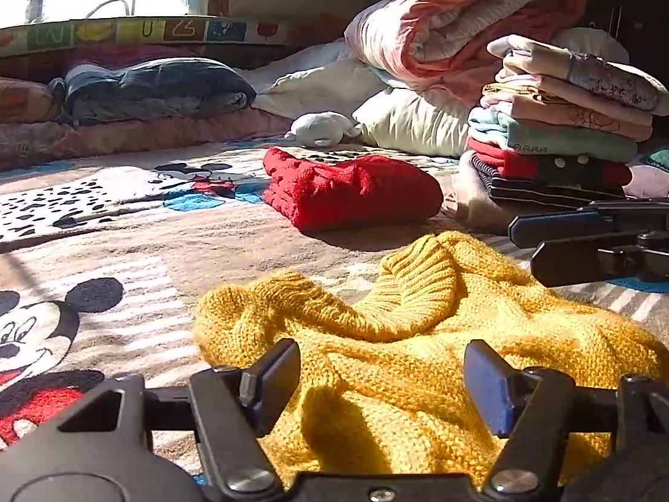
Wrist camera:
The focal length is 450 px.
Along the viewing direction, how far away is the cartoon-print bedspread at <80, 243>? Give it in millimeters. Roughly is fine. approximately 416 millimeters
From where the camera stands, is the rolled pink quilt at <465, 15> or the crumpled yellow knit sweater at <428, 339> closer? the crumpled yellow knit sweater
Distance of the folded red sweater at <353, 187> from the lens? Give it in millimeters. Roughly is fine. approximately 506 millimeters
